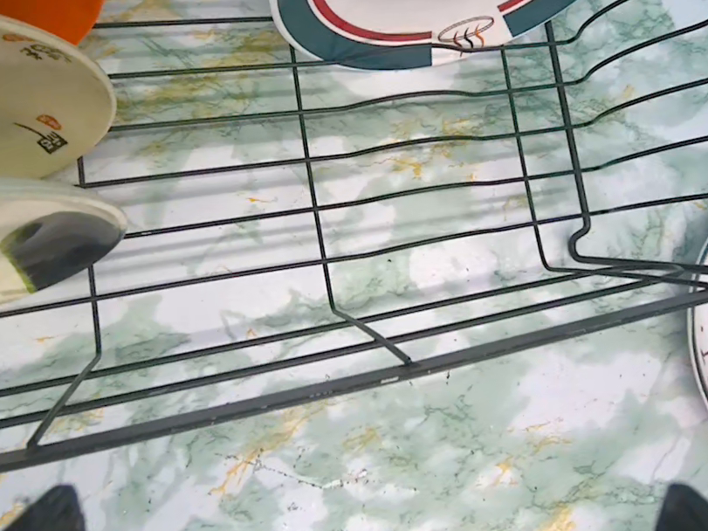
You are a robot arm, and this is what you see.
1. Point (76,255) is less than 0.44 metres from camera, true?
Yes.
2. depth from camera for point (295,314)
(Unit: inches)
Roughly 13 inches.
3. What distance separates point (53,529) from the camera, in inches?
Roughly 4 inches.
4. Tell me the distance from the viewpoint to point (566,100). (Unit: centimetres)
Roughly 37 centimetres.
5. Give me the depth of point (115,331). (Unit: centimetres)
Roughly 32 centimetres.
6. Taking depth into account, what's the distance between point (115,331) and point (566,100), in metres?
Roughly 0.30 metres.
